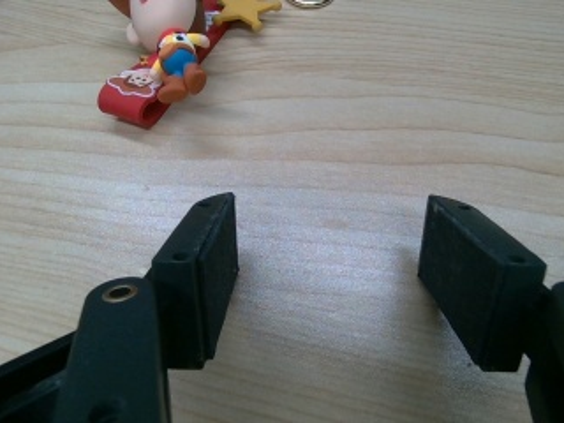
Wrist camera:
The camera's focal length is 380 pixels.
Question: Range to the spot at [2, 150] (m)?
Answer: 0.133 m

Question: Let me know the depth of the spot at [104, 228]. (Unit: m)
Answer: 0.117 m

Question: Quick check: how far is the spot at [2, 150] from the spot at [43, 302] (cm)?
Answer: 6.0 cm

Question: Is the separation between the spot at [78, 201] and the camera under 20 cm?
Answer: Yes

